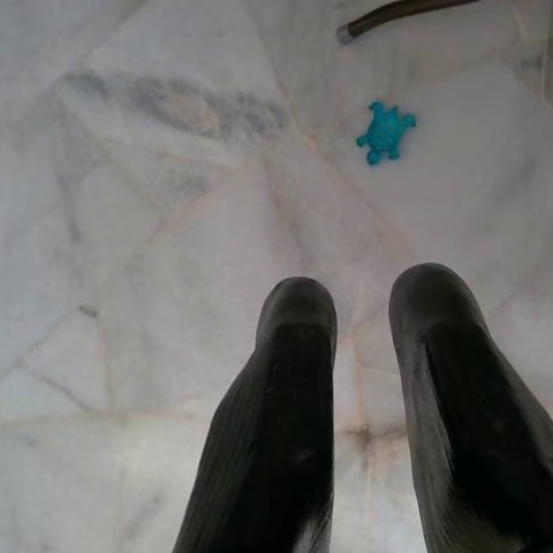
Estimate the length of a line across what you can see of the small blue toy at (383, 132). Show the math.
Actual size ~ 9.2 cm
Edges: (368, 163), (396, 107)
Size in pixels = sqrt((396 - 368)**2 + (163 - 107)**2) = 63 px
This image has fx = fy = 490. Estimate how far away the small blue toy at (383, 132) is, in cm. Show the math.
Depth = focal length * actual size / size in pixels = 490 * 9.2 / 63 = 71.6 cm
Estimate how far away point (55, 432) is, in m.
0.777
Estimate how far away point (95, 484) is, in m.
0.764
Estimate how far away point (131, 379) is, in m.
0.758
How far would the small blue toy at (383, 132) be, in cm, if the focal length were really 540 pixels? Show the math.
Depth = focal length * actual size / size in pixels = 540 * 9.2 / 63 = 78.9 cm
